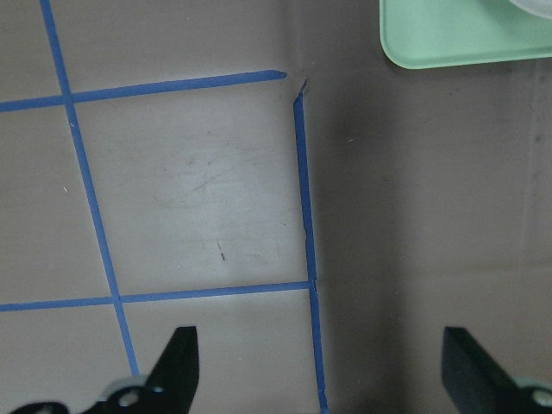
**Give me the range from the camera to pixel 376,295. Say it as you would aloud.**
Forty-eight centimetres.

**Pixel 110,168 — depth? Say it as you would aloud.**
Forty-five centimetres.

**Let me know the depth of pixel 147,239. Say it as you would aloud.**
Forty-seven centimetres.

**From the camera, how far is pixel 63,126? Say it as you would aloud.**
Forty-three centimetres.

